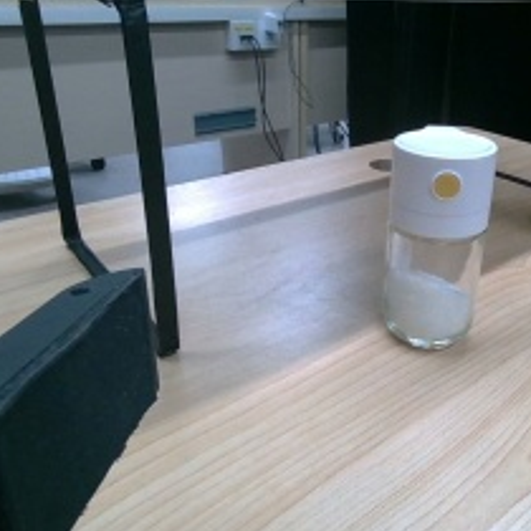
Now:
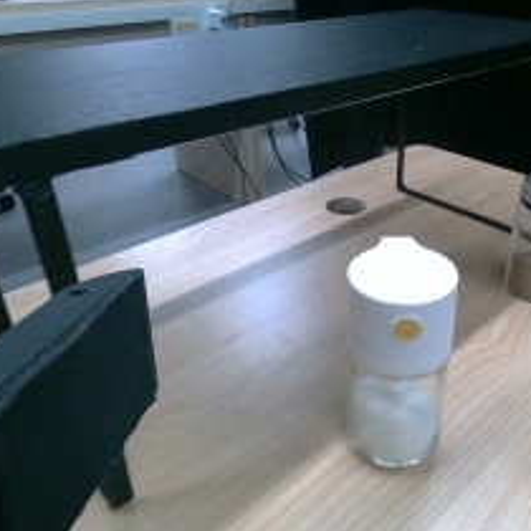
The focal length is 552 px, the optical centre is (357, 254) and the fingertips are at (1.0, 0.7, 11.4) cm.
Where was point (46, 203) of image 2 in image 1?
[139, 20]
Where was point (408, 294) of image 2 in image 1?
[444, 150]
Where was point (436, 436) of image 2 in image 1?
[468, 324]
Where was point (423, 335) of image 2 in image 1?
[462, 194]
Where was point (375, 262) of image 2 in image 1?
[420, 135]
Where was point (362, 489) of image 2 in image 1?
[395, 362]
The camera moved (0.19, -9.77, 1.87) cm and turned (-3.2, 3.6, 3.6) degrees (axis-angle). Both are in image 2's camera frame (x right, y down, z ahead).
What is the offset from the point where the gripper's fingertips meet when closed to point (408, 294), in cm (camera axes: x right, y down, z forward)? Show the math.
In image 1: (444, 150)
Lens distortion: small
Corrected for the turn = (444, 150) rotated by (3.2, -3.6, -3.6) degrees = (402, 114)
Parallax in y = 114 − 294 = -180 px
Pixels from centre = 114 − 254 = -140 px
Depth = (focal length × move down − pixels from centre × move ahead) ÷ parallax = (552 × (-9.77) − (-140) × 1.87) ÷ (-180) = (-5393.04 − (-261.8)) ÷ (-180) = -5131.24 ÷ (-180) = 28.5 cm
Right of the camera = (x − centre x) × depth ÷ focal length = (408 − 357) × 28.5 ÷ 552 = 2.6 cm
Down from the camera = (y − centre y) × depth ÷ focal length = (294 − 254) × 28.5 ÷ 552 = 2.1 cm
Offset = (right, down, depth) − fingertips = (2.6, 2.1, 28.5) − (1.0, 0.7, 11.4) = (1.6, 1.4, 17.1) cm
Would closing now pinch that exact spot? no
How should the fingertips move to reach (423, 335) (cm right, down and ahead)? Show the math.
In image 1: (462, 194)
Lens distortion: small
Corrected for the turn = (462, 194) rotated by (3.2, -3.6, -3.6) degrees = (422, 158)
Parallax in y = 158 − 335 = -177 px
Pixels from centre = 158 − 254 = -96 px
Depth = (focal length × move down − pixels from centre × move ahead) ÷ parallax = (552 × (-9.77) − (-96) × 1.87) ÷ (-177) = (-5393.04 − (-179.52)) ÷ (-177) = -5213.52 ÷ (-177) = 29.5 cm
Right of the camera = (x − centre x) × depth ÷ focal length = (423 − 357) × 29.5 ÷ 552 = 3.5 cm
Down from the camera = (y − centre y) × depth ÷ focal length = (335 − 254) × 29.5 ÷ 552 = 4.3 cm
Offset = (right, down, depth) − fingertips = (3.5, 4.3, 29.5) − (1.0, 0.7, 11.4) = (2.5, 3.6, 18.1) cm
Would closing now pinch that exact spot? no
